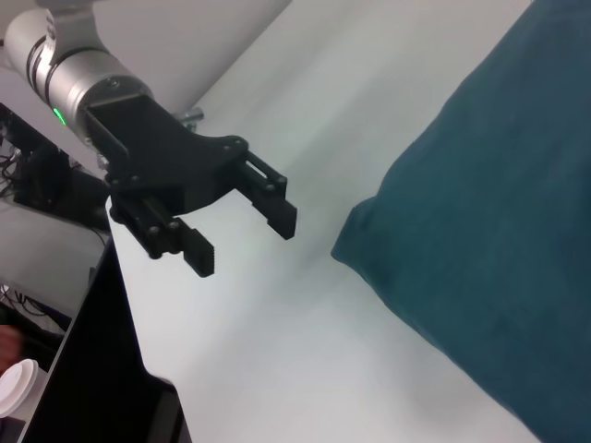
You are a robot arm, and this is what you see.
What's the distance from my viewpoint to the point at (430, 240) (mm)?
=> About 356 mm
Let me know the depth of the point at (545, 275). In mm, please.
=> About 292 mm
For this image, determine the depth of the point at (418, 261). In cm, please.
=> About 35.3 cm
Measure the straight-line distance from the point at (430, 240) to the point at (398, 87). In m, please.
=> About 0.185 m
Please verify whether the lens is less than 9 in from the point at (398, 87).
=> No
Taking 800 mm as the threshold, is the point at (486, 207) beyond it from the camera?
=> No
